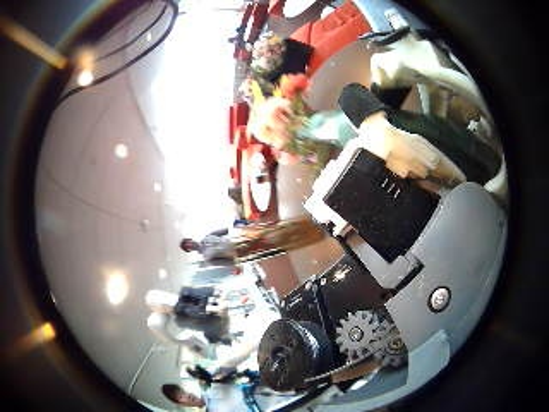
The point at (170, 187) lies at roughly 3.67 m from the camera.
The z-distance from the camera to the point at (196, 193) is 4.47 m.
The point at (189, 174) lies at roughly 4.17 m from the camera.
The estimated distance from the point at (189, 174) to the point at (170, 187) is 0.85 m.
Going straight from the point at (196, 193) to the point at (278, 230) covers 5.01 m.
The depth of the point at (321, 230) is 0.40 m.
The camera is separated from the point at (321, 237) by 0.41 m.
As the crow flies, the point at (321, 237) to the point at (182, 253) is 4.93 m.
